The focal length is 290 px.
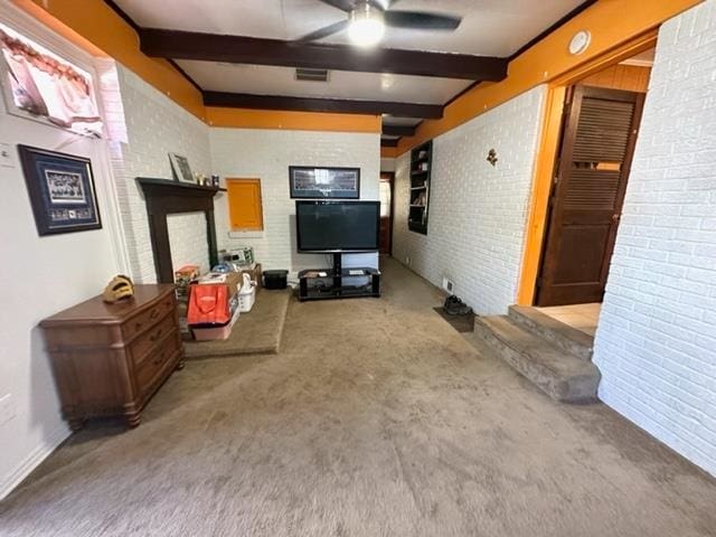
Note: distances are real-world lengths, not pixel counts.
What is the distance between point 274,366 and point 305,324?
0.85 meters

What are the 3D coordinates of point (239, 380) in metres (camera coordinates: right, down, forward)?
(-0.89, 0.85, 2.24)

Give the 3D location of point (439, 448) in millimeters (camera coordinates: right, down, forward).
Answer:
(454, 1004, 1649)

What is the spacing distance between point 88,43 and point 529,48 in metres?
3.34

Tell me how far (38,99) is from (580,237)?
4077 millimetres

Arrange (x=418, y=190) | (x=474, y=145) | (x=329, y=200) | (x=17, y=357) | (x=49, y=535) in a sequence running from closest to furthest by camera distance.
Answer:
(x=49, y=535) → (x=17, y=357) → (x=474, y=145) → (x=329, y=200) → (x=418, y=190)

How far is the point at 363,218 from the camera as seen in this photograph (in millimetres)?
4105

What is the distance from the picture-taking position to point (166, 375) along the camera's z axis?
2.11 metres

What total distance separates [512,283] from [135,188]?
11.3ft

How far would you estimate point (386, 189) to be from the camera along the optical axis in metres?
7.20

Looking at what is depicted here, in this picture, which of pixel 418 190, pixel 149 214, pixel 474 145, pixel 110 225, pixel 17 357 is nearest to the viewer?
pixel 17 357

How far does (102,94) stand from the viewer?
6.97 feet

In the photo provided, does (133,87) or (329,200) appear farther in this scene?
(329,200)

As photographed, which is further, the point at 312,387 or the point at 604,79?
the point at 604,79

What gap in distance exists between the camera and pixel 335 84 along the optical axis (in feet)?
11.7

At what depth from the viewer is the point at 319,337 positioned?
2.96 m

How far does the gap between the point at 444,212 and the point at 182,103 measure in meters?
3.57

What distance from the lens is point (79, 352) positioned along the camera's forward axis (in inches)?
63.7

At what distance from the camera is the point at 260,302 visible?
3.71 m

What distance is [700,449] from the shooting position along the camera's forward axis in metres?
1.52

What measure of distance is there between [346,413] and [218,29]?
10.3 ft

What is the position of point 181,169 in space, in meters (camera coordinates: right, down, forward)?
(-1.91, -1.07, 3.20)
